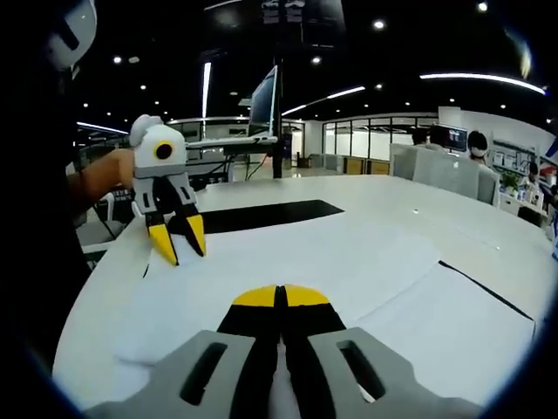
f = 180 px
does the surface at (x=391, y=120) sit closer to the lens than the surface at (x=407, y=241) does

no

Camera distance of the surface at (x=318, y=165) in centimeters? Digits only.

558.7

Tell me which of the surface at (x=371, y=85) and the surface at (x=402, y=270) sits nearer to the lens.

surface at (x=402, y=270)

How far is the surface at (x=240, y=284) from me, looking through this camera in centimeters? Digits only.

15.0

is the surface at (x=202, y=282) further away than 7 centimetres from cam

yes

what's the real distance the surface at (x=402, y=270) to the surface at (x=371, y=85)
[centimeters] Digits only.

468.0

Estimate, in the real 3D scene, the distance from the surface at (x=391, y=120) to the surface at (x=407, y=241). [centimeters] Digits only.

612.4

